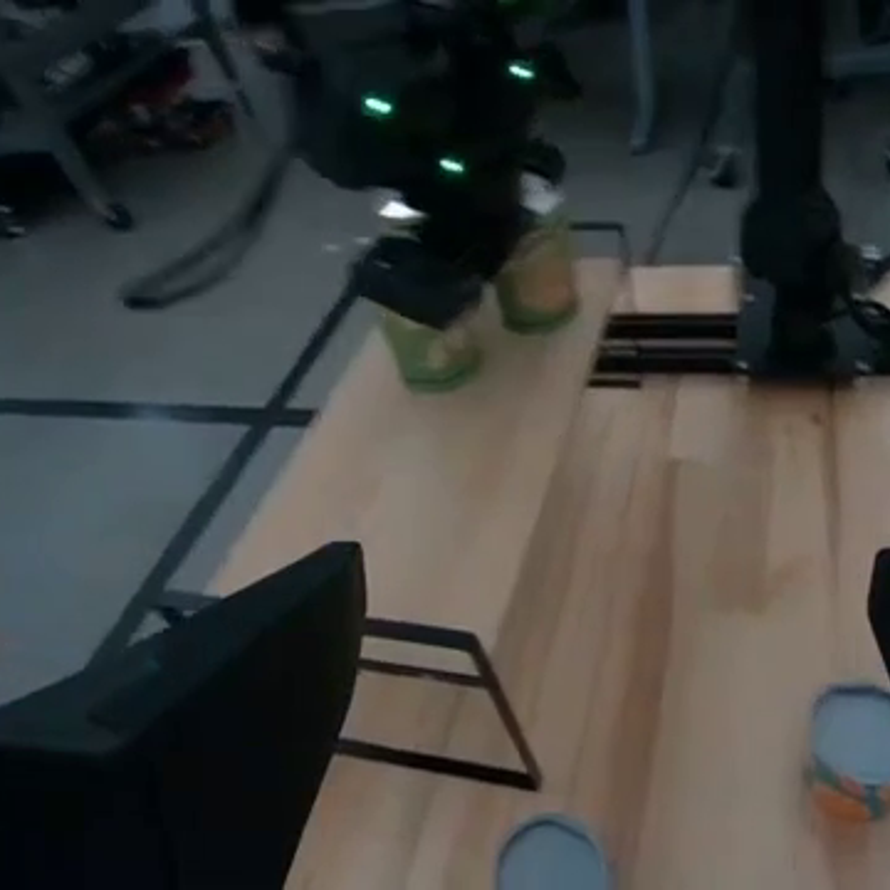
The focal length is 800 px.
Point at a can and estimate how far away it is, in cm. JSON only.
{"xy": [864, 742], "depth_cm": 46.4}
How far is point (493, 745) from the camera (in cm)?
55.8
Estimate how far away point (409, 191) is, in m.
0.45
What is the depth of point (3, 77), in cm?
308.2
